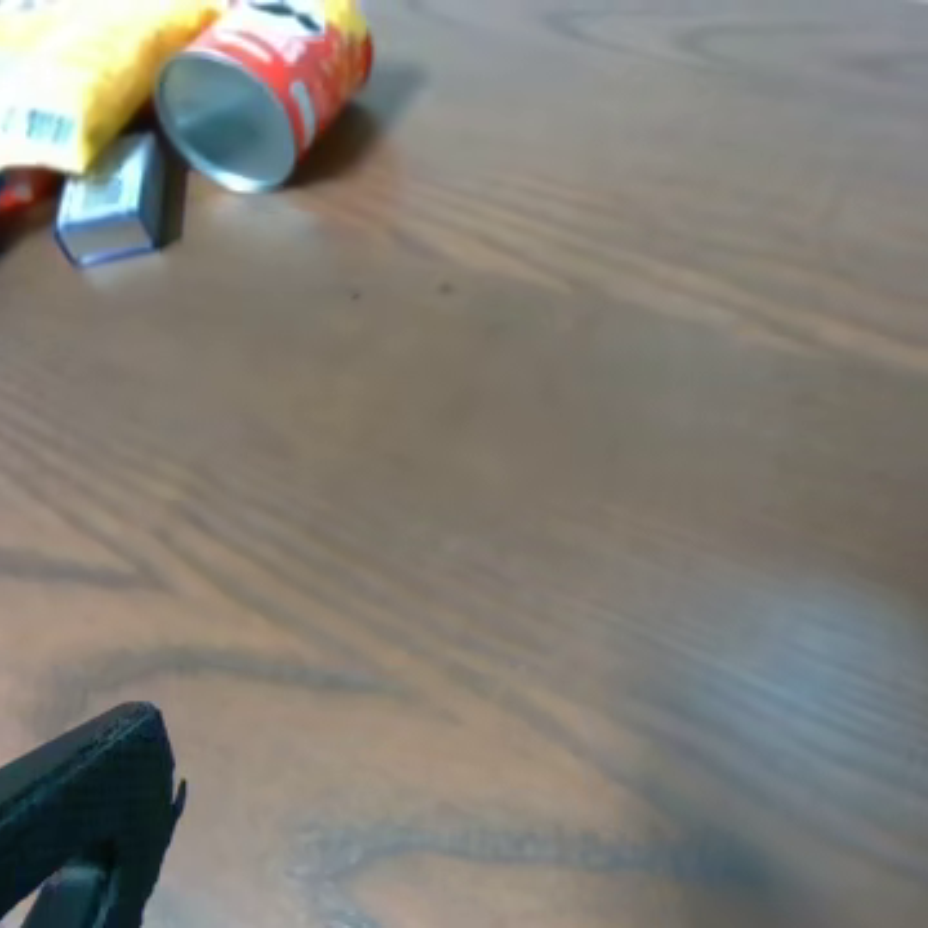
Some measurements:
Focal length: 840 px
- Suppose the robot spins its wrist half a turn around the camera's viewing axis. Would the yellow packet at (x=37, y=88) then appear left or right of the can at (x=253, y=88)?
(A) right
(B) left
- (A)
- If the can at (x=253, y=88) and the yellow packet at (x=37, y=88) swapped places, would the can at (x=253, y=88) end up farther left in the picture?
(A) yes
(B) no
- (A)
